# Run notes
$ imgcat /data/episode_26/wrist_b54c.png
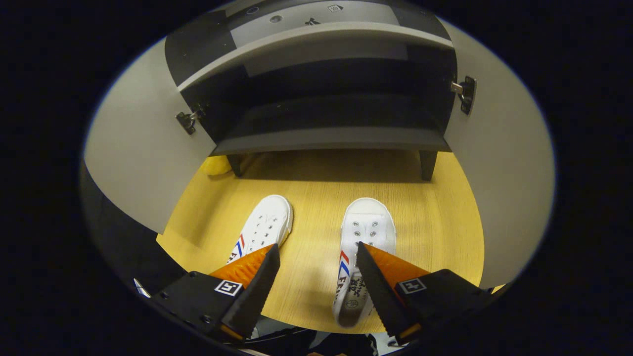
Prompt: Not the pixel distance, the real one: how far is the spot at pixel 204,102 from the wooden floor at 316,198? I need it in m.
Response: Just about 0.333 meters.

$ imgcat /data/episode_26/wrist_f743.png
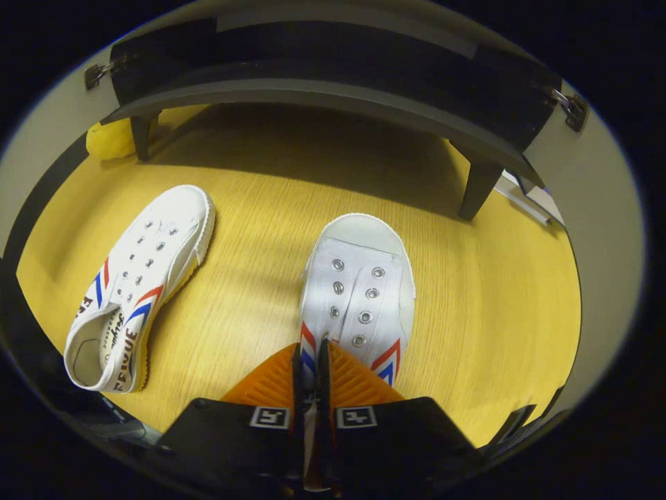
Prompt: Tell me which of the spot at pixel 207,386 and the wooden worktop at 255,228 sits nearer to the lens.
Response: The spot at pixel 207,386, it seems.

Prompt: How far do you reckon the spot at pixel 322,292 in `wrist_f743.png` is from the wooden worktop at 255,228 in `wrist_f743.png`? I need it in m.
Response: 0.096 meters or so.

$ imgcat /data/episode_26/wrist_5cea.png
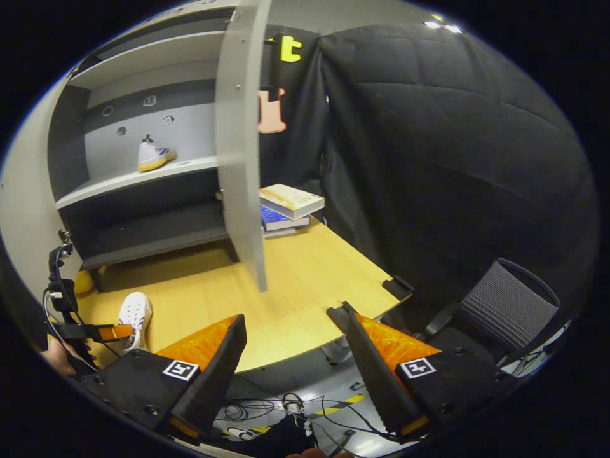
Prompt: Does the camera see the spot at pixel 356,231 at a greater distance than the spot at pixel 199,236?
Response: Yes

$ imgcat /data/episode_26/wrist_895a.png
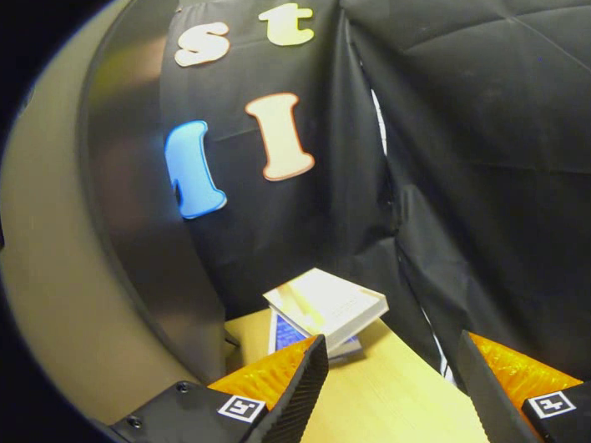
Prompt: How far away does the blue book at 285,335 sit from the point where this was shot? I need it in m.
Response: About 0.504 meters.

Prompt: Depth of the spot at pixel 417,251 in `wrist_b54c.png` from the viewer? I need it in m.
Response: Close to 0.192 meters.

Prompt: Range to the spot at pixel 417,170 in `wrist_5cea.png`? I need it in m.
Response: 0.687 meters.

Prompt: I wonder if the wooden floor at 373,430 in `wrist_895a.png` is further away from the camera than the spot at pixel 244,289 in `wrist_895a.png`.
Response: No

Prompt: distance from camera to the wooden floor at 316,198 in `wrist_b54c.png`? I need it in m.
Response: Roughly 0.303 meters from the viewpoint.

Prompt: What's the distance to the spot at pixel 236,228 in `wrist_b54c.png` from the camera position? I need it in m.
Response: I'd estimate 0.287 meters.

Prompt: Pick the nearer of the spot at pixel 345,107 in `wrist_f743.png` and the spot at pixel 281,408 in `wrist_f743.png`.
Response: That would be the spot at pixel 281,408 in `wrist_f743.png`.

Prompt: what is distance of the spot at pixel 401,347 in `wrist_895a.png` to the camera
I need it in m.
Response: Maybe 0.434 meters.

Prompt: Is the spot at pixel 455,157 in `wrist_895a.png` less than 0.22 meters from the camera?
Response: No

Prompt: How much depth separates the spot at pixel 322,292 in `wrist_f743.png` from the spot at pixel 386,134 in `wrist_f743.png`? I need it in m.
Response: Close to 0.165 meters.

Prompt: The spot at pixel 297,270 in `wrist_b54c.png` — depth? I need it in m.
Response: Roughly 0.215 meters from the viewpoint.

